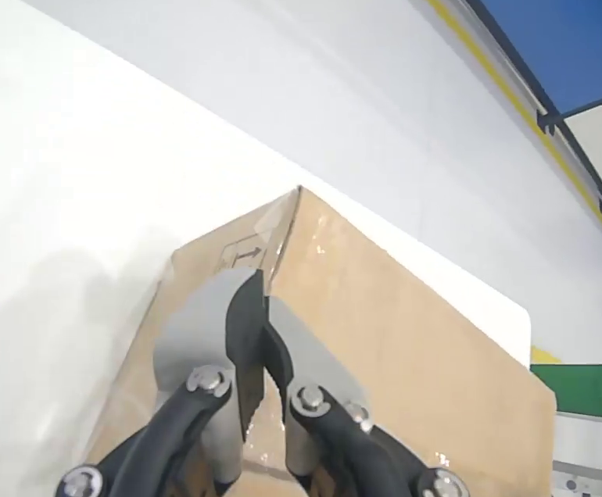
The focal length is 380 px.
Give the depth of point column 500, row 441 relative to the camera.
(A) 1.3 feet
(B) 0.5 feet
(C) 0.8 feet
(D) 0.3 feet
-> (C)
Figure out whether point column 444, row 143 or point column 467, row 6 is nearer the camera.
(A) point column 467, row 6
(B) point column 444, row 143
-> (B)
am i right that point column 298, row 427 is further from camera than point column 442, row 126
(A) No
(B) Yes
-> (A)
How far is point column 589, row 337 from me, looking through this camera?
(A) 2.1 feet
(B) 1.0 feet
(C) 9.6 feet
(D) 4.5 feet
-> (C)
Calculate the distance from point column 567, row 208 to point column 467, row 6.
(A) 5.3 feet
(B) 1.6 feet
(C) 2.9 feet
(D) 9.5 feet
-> (A)
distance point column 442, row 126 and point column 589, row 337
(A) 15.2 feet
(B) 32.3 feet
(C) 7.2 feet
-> (C)
